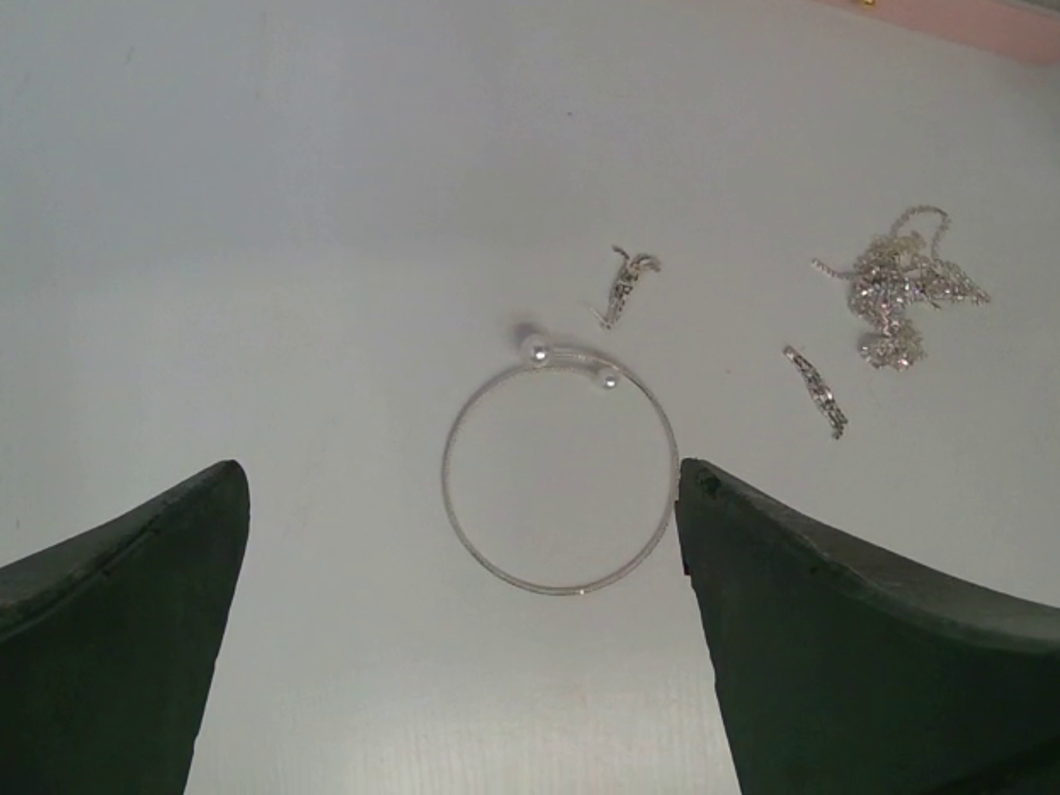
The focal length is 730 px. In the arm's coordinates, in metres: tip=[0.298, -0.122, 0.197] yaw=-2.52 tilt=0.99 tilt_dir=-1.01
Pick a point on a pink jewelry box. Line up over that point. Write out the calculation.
Pink jewelry box: at (1028, 19)
Where the gripper would land: (429, 469)
Offset right in the picture ≈ 0.288 m
Offset up in the picture ≈ 0.213 m
Picture right, in the arm's axes = (cos(yaw), sin(yaw)) = (cos(-2.52), sin(-2.52)) = (-0.813, -0.582)
Picture up, in the arm's axes = (-sin(yaw), cos(yaw)) = (0.582, -0.813)
Move = offset right × picture right + offset up × picture up = 0.288 × (-0.813, -0.582) + 0.213 × (0.582, -0.813) = (-0.110, -0.341) m
New position = tip + move = (0.298, -0.122) + (-0.110, -0.341) = (0.188, -0.463) m
Length of the move = √((-0.110)² + (-0.341)²) = 0.358 m
Already lined up (within 0.02 m)? 0.358 ≥ 0.02, so no
